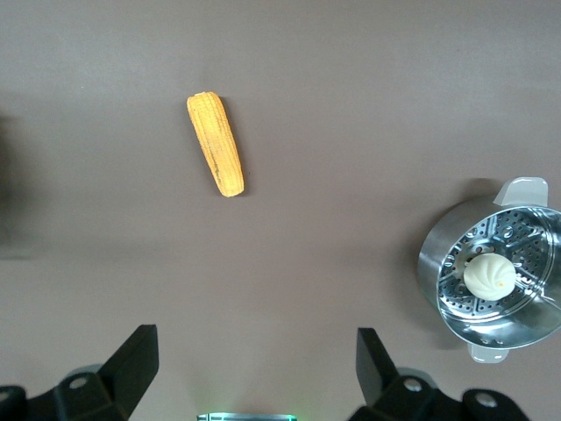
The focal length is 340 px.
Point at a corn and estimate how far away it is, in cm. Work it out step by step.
Location: (205, 107)
Endpoints: (200, 93), (235, 195)
Apparent size = √((235 - 200)² + (195 - 93)²) = 108 px
Real size ≈ 15.2 cm
Depth = focal length · real size / apparent size = 340 · 15.2 / 108 = 47.9 cm
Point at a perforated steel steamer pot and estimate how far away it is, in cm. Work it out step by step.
Location: (513, 225)
Endpoints: (467, 201), (534, 342)
Apparent size = √((534 - 467)² + (342 - 201)²) = 156 px
Real size ≈ 25.3 cm
Depth = focal length · real size / apparent size = 340 · 25.3 / 156 = 55.1 cm
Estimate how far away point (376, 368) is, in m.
0.116
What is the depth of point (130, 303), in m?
0.600
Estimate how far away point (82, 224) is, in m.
0.560
